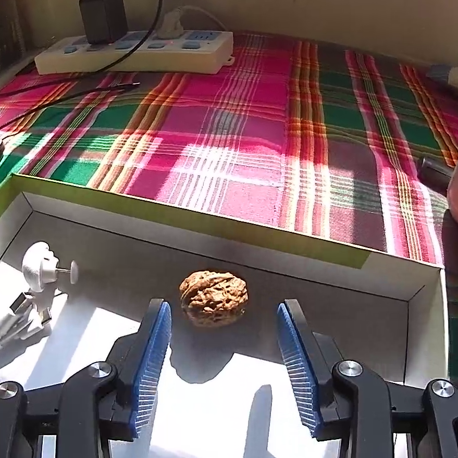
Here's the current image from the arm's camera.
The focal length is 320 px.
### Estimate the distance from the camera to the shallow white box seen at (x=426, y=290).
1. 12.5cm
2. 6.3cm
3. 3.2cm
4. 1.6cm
1

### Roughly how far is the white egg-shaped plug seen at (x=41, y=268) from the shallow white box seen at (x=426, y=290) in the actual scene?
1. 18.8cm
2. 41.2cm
1

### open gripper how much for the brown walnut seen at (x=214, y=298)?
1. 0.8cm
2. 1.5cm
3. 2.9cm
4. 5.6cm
3

